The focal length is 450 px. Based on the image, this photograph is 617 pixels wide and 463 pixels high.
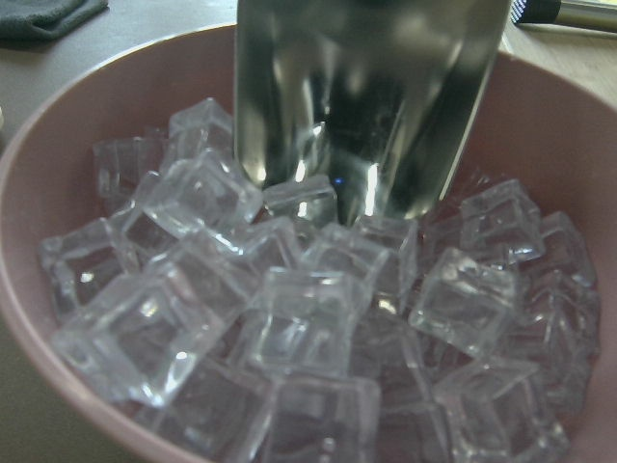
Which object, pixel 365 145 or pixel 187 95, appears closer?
pixel 365 145

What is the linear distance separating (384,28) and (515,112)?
8.2cm

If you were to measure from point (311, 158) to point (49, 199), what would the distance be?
0.094 m

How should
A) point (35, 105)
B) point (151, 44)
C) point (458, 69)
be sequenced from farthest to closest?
1. point (35, 105)
2. point (151, 44)
3. point (458, 69)

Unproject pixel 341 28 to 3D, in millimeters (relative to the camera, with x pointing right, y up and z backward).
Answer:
(12, 74, -160)

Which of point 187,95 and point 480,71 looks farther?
point 187,95

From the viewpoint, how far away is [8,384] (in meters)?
0.175

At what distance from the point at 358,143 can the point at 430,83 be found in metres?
0.034

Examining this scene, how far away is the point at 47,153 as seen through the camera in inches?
5.51

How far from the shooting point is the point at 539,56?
38.9 cm

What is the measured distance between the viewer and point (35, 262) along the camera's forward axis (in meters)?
0.115

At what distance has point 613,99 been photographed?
341 millimetres

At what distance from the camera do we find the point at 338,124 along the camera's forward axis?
178mm

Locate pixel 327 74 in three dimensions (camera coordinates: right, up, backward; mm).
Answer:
(7, 62, -176)

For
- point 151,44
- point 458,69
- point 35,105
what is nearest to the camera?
point 458,69

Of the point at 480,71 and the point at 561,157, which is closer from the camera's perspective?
the point at 480,71

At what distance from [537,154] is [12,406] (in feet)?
0.786

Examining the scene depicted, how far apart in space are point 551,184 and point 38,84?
13.71 inches

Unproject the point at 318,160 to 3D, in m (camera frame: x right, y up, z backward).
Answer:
(0.004, 0.030, -0.181)

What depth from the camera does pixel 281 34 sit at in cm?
16.0

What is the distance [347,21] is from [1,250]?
128mm

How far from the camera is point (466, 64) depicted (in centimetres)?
15.6

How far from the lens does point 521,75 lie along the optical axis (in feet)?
0.637
